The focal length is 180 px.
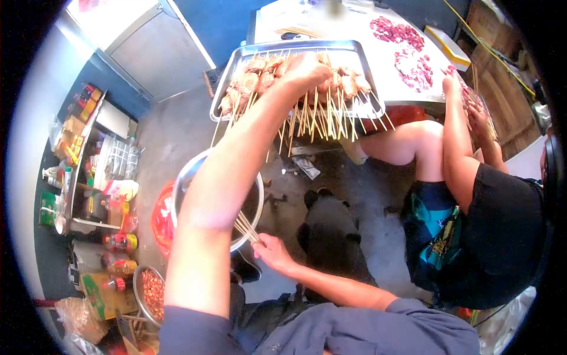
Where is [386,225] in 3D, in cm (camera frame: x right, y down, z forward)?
(48.9, 20.2, 73.9)

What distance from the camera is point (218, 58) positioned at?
1.10m

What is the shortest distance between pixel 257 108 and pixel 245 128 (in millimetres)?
35

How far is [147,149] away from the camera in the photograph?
3.795ft

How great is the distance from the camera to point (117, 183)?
0.89 m

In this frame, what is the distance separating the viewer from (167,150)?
1.08m

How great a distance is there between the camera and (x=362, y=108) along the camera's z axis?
0.36 m

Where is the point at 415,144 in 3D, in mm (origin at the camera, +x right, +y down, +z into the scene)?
(333, -94, 359)

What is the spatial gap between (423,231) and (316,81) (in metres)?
0.46

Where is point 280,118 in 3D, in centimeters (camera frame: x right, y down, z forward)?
(-0.3, -8.4, 23.2)

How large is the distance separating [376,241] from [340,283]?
0.54m

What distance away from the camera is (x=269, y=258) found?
0.38 metres

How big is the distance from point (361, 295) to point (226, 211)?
1.084 ft

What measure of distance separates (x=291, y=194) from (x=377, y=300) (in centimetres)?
64.6

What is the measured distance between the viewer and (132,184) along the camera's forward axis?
1.01m

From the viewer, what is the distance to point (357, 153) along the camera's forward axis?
707 millimetres

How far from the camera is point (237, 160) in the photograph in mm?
193
